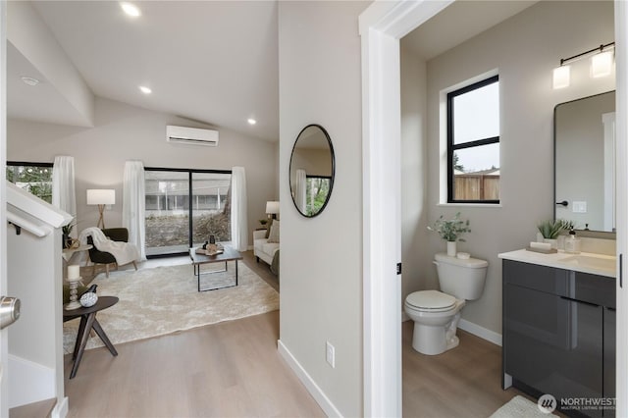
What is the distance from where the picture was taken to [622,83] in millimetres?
633

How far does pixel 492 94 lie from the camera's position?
2.39 meters

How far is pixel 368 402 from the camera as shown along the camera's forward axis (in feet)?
4.19

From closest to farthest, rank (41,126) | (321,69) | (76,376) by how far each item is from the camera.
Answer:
(321,69) < (76,376) < (41,126)

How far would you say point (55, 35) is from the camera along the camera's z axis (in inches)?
129

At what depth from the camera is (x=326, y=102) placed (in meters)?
1.61

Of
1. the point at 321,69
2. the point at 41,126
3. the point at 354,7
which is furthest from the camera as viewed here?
the point at 41,126

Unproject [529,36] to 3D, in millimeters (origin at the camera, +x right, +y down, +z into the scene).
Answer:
(1573, -1258, 2021)

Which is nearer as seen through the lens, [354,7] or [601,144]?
[354,7]

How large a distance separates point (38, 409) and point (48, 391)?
0.08 metres

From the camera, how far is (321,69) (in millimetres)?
1648

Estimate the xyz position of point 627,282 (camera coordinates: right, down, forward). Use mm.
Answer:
(715, 167, 631)

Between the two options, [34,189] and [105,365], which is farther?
[34,189]

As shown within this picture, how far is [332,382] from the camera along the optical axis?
5.17ft

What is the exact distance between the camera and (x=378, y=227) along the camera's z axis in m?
1.25

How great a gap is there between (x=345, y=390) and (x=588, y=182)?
195 centimetres

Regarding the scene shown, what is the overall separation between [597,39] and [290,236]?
7.62 feet

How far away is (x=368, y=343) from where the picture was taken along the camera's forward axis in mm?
1271

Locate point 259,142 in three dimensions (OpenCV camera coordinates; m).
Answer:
(-1.33, -1.62, 6.76)

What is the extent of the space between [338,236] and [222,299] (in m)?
2.44

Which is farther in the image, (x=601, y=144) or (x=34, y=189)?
(x=34, y=189)

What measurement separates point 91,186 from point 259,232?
325 centimetres

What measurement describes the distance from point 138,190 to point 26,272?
4533 mm
